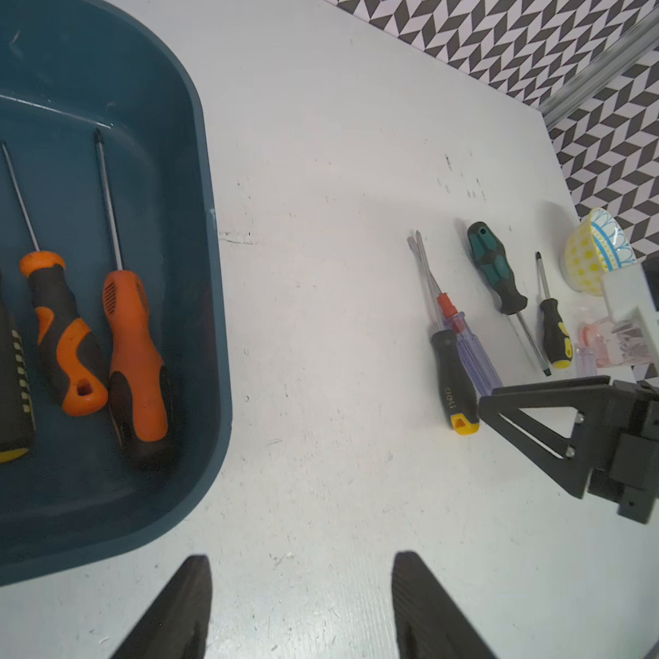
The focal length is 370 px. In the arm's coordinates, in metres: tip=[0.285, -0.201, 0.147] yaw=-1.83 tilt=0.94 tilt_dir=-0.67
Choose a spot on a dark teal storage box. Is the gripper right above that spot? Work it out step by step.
Dark teal storage box: pixel (208, 297)
Where the gripper would land: (164, 526)
Offset right in the picture: about -0.003 m
Offset up in the picture: about 0.102 m
Picture right, in the arm's axes = (cos(yaw), sin(yaw)) = (cos(-1.83), sin(-1.83)) = (-0.256, -0.967)
Picture up, in the arm's axes = (-sin(yaw), cos(yaw)) = (0.967, -0.256)
Move = offset right * picture right + offset up * picture up = -0.003 * (-0.256, -0.967) + 0.102 * (0.967, -0.256) = (0.099, -0.023) m
Goal = tip + move = (0.285, -0.201) + (0.099, -0.023) = (0.384, -0.224) m
Length of the move = sqrt(0.099^2 + (-0.023)^2) = 0.102 m
Lined up (within 0.02 m)? 0.102 >= 0.02, so no
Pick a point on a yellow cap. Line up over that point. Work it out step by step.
Yellow cap: pixel (464, 423)
Where the gripper would land: (164, 526)
Offset right in the picture: about 0.242 m
Offset up in the picture: about 0.071 m
Picture right, in the arm's axes = (cos(yaw), sin(yaw)) = (cos(-1.83), sin(-1.83)) = (-0.256, -0.967)
Picture up, in the arm's axes = (-sin(yaw), cos(yaw)) = (0.967, -0.256)
Move = offset right * picture right + offset up * picture up = 0.242 * (-0.256, -0.967) + 0.071 * (0.967, -0.256) = (0.007, -0.252) m
Goal = tip + move = (0.285, -0.201) + (0.007, -0.252) = (0.292, -0.453) m
Length of the move = sqrt(0.007^2 + (-0.252)^2) = 0.252 m
Already lined up (within 0.02 m)? 0.252 >= 0.02, so no
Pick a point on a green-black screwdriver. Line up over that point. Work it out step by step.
Green-black screwdriver: pixel (496, 273)
Where the gripper would land: (164, 526)
Offset right in the picture: about 0.320 m
Offset up in the picture: about 0.228 m
Picture right, in the arm's axes = (cos(yaw), sin(yaw)) = (cos(-1.83), sin(-1.83)) = (-0.256, -0.967)
Picture up, in the arm's axes = (-sin(yaw), cos(yaw)) = (0.967, -0.256)
Move = offset right * picture right + offset up * picture up = 0.320 * (-0.256, -0.967) + 0.228 * (0.967, -0.256) = (0.139, -0.368) m
Goal = tip + move = (0.285, -0.201) + (0.139, -0.368) = (0.424, -0.569) m
Length of the move = sqrt(0.139^2 + (-0.368)^2) = 0.393 m
Already lined up (within 0.02 m)? 0.393 >= 0.02, so no
